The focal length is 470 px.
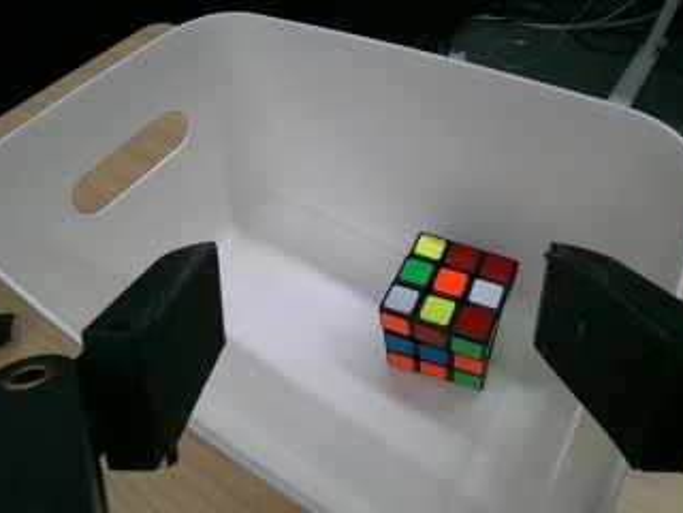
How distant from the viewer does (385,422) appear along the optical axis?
0.844ft

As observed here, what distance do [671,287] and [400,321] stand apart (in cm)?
12.2

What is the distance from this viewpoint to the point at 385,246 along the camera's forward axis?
1.068ft

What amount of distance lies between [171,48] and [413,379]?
230 millimetres

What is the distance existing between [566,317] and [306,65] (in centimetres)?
21.5

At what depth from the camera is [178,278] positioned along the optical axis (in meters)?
0.080

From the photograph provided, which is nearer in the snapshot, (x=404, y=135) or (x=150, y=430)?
(x=150, y=430)

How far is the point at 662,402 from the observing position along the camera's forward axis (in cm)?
6.7

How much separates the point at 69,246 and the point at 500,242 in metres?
0.237

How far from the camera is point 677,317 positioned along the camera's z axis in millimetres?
68

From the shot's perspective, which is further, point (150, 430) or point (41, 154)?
point (41, 154)

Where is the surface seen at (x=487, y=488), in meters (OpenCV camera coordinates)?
(0.074, 0.117, 0.234)

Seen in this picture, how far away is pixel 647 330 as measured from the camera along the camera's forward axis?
69 mm

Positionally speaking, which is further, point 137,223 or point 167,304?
point 137,223

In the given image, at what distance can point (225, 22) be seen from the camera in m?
0.259

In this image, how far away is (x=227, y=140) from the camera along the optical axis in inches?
12.28

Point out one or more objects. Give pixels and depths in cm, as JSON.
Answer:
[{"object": "cut-out handle", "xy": [126, 161], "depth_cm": 42.1}, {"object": "white plastic bin", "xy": [340, 137], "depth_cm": 28.4}, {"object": "colourful puzzle cube", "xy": [447, 313], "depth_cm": 22.8}]

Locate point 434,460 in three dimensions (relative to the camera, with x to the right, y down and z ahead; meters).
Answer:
(0.049, 0.107, 0.243)
